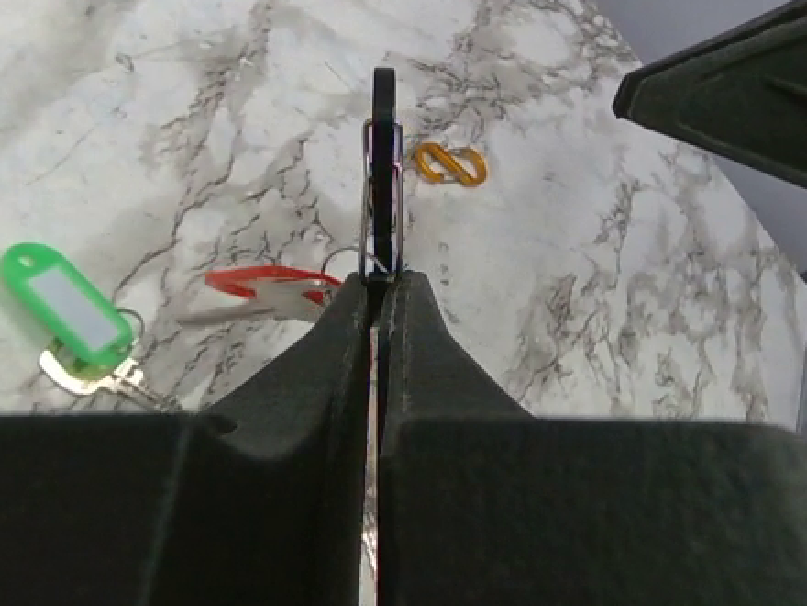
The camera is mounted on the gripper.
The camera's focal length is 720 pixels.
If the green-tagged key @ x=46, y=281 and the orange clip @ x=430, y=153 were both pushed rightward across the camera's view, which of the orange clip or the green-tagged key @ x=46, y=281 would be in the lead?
the orange clip
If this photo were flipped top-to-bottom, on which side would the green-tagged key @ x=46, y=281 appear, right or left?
left
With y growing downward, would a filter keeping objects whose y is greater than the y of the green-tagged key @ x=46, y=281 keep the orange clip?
no
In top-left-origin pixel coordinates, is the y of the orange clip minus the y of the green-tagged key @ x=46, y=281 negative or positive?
negative
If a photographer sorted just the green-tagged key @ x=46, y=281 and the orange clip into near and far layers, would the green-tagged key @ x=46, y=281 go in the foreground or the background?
the foreground
